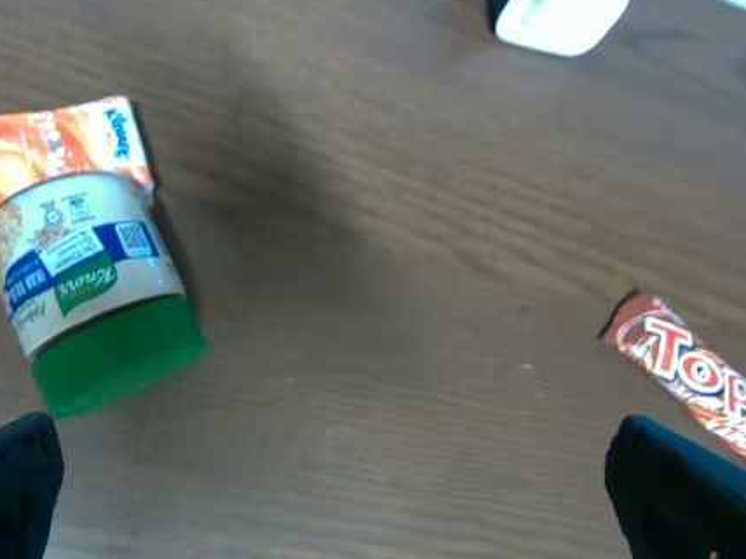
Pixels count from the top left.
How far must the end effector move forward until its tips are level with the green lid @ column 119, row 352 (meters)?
0.100

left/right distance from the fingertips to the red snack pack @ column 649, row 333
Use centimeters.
20.0 right

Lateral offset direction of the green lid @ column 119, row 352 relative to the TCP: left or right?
left

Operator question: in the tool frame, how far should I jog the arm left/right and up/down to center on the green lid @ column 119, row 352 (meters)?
0.078 left, then 0.055 down

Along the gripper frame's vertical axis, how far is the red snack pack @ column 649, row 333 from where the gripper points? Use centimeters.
13.2 down

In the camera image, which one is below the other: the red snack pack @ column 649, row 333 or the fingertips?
the fingertips

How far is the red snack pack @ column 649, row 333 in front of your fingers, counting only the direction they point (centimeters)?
22.3

